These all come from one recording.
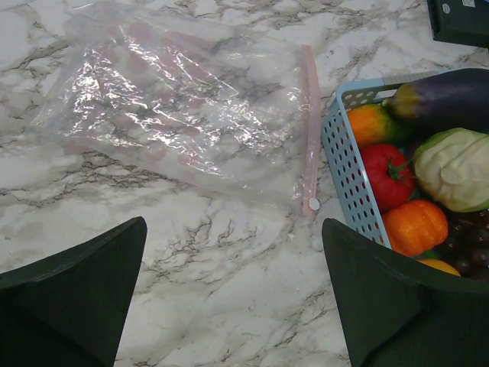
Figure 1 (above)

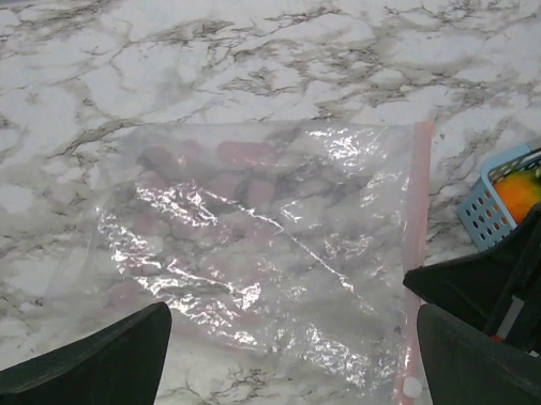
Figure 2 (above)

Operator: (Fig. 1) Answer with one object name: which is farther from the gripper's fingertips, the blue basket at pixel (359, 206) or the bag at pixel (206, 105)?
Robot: the bag
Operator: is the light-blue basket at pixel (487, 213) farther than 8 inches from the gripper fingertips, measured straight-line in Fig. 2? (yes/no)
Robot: yes
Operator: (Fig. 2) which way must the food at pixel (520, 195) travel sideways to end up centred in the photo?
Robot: left
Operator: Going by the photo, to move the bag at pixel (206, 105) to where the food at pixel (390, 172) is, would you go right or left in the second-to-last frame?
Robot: right
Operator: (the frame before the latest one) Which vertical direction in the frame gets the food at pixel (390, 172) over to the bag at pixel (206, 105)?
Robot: up
